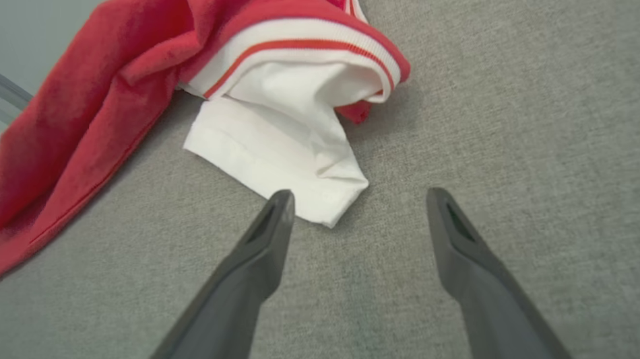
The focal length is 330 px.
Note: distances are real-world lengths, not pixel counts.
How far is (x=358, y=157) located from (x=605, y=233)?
9.2 cm

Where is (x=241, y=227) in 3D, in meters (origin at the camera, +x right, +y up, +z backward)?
(-0.037, -0.023, -0.163)

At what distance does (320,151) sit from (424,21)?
0.087m

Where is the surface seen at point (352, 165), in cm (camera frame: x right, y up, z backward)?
(1.4, 0.6, -13.9)

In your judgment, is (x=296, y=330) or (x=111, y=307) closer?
(x=296, y=330)

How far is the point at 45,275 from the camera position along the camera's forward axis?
23.6 cm

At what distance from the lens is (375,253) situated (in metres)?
0.128

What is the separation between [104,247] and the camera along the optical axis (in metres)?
0.212

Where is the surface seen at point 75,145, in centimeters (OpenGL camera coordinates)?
(-16.3, 2.3, -22.9)

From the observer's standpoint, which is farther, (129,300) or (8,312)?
(8,312)

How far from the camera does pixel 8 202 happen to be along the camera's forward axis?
0.248 m

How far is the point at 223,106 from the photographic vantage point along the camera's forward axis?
0.631 ft

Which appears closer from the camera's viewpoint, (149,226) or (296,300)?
(296,300)

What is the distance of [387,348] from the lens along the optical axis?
4.58 inches

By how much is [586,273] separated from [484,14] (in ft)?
0.388

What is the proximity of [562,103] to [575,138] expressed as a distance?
0.59 inches

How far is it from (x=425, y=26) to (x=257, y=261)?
14.2 cm

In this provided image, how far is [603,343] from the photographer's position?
0.088 meters

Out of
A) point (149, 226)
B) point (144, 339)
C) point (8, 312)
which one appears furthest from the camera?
point (8, 312)

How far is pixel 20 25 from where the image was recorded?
795mm

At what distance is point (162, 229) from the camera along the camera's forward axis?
19.1 centimetres

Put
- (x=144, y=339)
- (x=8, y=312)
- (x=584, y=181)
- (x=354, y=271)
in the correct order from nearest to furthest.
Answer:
1. (x=584, y=181)
2. (x=354, y=271)
3. (x=144, y=339)
4. (x=8, y=312)

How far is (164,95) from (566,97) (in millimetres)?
217
